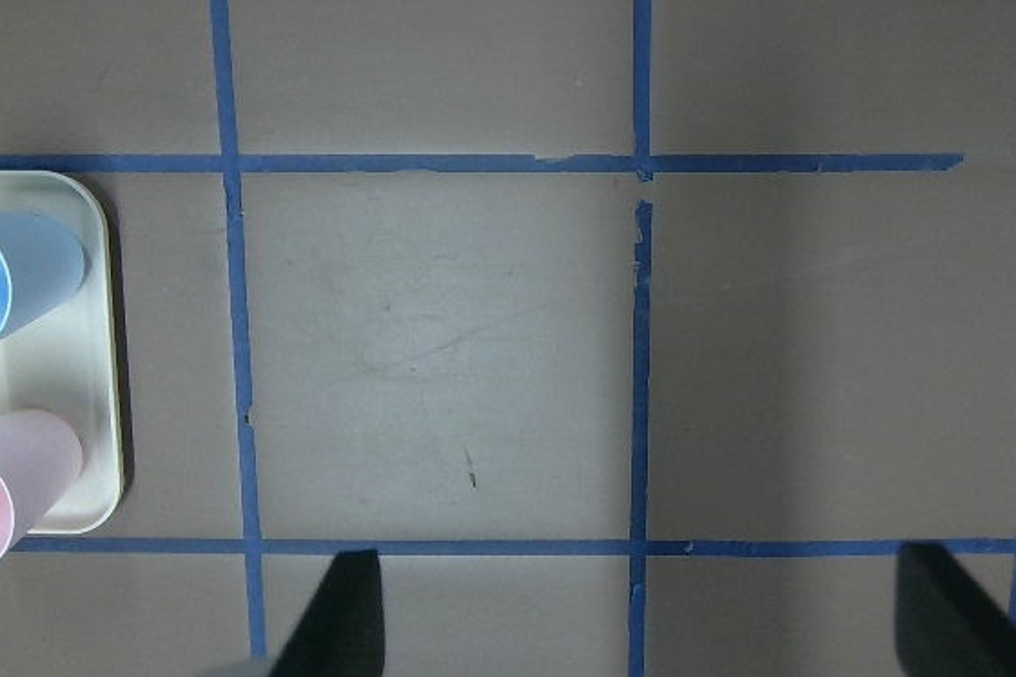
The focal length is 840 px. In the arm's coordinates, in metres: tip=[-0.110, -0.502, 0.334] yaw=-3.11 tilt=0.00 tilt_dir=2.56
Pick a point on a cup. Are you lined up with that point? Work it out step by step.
Cup: at (29, 443)
Spot straight below the gripper: (592, 291)
Gap right in the image ≈ -0.316 m
Gap up in the image ≈ -0.073 m
Image right, in the arm's axes = (cos(yaw), sin(yaw)) = (cos(-3.11), sin(-3.11)) = (-1.000, -0.032)
Image up, in the arm's axes = (-sin(yaw), cos(yaw)) = (0.032, -1.000)
Move = gap right · image right + gap up · image up = -0.316 · (-1.000, -0.032) + (-0.073) · (0.032, -1.000) = (0.314, 0.083) m
Goal = tip + move = (-0.110, -0.502) + (0.314, 0.083) = (0.204, -0.419) m
Length of the move = √(0.314² + 0.083²) = 0.325 m
Lined up (within 0.02 m)? 0.325 ≥ 0.02, so no
